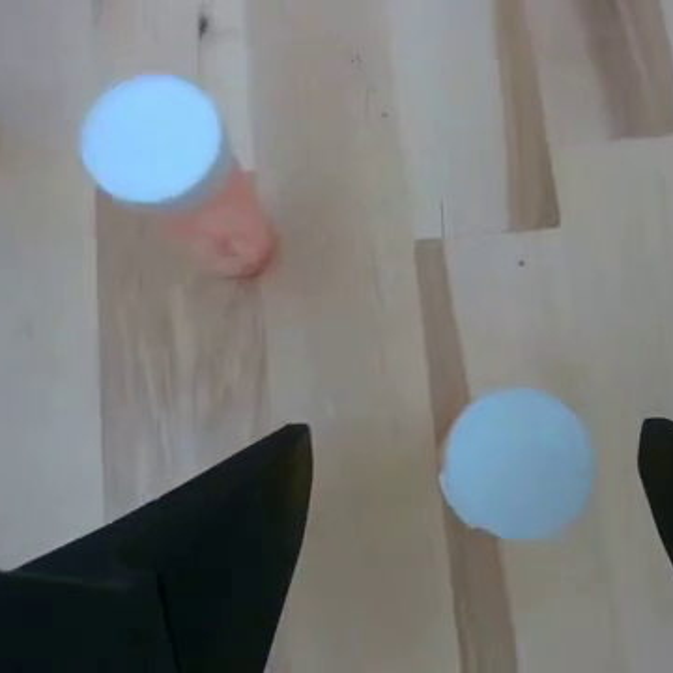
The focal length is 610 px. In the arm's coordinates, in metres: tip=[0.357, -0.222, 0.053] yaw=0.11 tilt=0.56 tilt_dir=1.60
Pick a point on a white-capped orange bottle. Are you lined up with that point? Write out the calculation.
White-capped orange bottle: at (518, 464)
Where the gripper would land: (473, 448)
Error right in the image ≈ 0.008 m
Error up in the image ≈ -0.003 m
Image right, in the arm's axes = (cos(yaw), sin(yaw)) = (cos(0.11), sin(0.11)) = (0.994, 0.110)
Image up, in the arm's axes = (-sin(yaw), cos(yaw)) = (-0.110, 0.994)
Move = error right × image right + error up × image up = 0.008 × (0.994, 0.110) + (-0.003) × (-0.110, 0.994) = (0.008, -0.002) m
New position = tip + move = (0.357, -0.222) + (0.008, -0.002) = (0.365, -0.224) m
Distance to move = √(0.008² + (-0.002)²) = 0.008 m
Lined up (within 0.02 m)? 0.008 < 0.02, so yes
